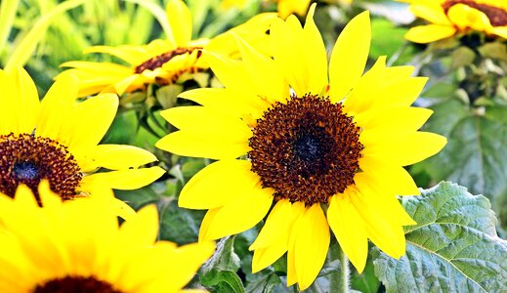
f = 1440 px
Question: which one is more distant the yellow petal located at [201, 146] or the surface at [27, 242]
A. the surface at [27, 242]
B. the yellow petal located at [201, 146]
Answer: B

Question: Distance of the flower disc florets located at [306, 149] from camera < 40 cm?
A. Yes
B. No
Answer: B

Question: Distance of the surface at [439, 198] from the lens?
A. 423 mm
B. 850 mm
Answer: B

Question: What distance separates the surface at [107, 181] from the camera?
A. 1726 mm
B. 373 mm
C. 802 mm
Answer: C

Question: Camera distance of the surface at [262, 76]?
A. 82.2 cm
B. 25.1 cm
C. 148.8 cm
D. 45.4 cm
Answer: A

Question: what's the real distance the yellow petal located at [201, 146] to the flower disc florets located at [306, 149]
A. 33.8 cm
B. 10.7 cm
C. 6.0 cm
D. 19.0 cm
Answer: C

